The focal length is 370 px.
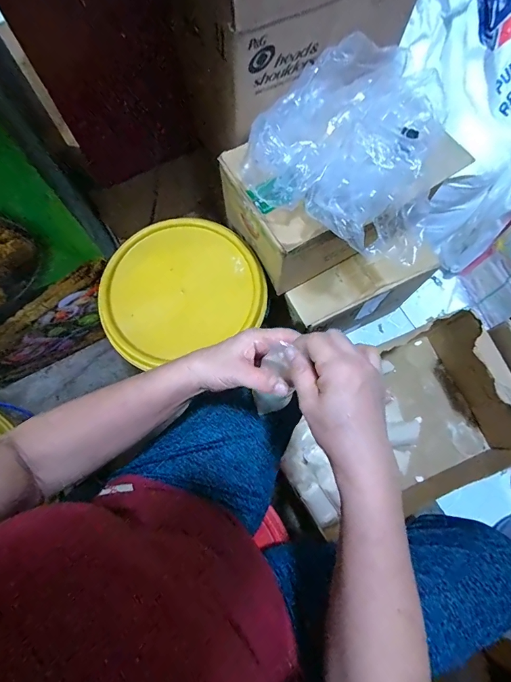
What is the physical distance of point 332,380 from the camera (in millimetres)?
288

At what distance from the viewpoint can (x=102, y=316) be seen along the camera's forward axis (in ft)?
2.15

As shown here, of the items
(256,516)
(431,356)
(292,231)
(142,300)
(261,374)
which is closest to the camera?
(261,374)

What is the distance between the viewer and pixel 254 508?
1.554 feet

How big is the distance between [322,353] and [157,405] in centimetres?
19.0

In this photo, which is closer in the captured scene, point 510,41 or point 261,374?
point 261,374

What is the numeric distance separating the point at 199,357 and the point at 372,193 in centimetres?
32.4

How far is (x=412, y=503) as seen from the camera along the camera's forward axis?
2.196 ft

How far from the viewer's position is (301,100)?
50.3cm

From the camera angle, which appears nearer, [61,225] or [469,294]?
[61,225]

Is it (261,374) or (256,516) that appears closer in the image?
(261,374)

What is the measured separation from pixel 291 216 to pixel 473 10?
0.60m

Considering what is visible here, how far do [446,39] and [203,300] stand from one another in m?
0.69

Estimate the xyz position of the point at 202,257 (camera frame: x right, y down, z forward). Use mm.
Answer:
(-94, -150, 657)

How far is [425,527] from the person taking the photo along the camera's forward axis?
0.48 meters

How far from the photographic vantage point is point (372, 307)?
75.4cm

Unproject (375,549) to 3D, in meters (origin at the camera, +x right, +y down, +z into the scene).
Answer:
(0.089, 0.155, 0.272)

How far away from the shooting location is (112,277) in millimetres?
655

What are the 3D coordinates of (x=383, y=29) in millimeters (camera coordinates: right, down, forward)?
(190, -462, 547)

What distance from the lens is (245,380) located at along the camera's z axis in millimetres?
367

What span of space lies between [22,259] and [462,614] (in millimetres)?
747

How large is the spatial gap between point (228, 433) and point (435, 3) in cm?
84.5

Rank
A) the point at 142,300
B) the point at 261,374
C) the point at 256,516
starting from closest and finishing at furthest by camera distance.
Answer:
1. the point at 261,374
2. the point at 256,516
3. the point at 142,300
